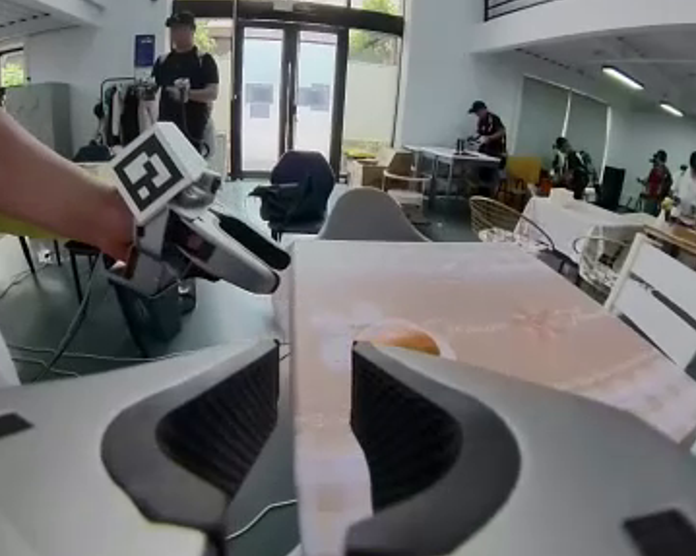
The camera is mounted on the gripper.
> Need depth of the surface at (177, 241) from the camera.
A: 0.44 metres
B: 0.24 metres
B: 0.24 metres
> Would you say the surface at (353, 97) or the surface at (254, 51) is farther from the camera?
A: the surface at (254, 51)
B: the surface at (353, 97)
B: the surface at (353, 97)
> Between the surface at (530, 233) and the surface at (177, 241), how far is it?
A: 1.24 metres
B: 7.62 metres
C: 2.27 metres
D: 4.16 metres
C: 2.27 metres
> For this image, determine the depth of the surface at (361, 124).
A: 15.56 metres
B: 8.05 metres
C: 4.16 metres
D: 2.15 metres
C: 4.16 metres
